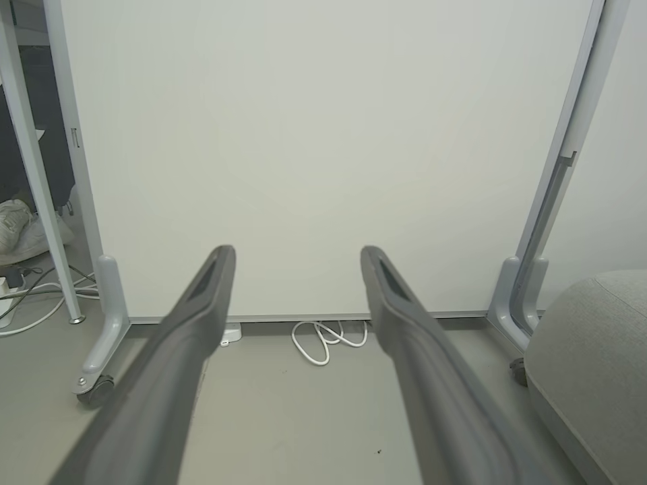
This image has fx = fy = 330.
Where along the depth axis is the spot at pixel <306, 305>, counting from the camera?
822 millimetres
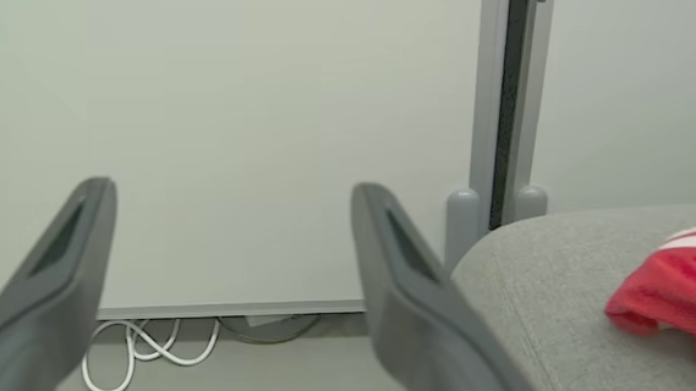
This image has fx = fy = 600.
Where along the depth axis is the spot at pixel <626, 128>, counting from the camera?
775 millimetres
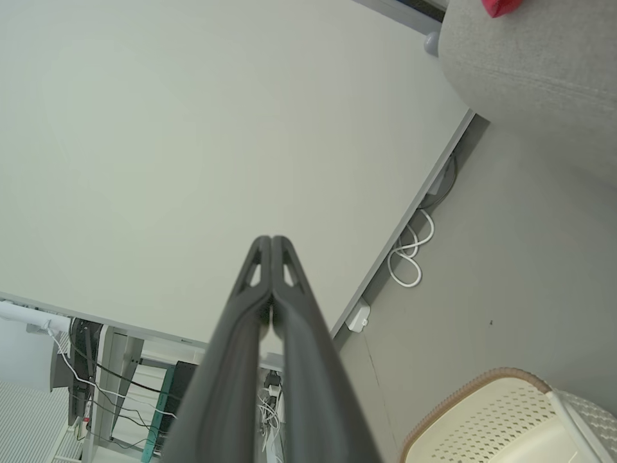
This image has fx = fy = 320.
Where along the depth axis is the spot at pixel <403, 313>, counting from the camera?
847 millimetres
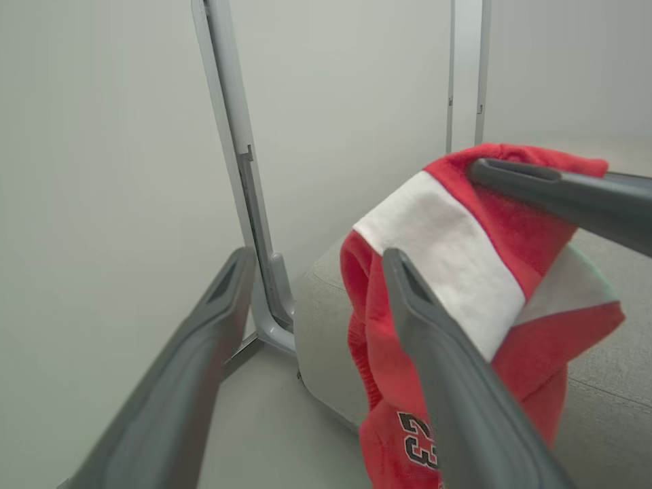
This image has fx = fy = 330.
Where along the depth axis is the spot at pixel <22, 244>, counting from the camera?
432 millimetres
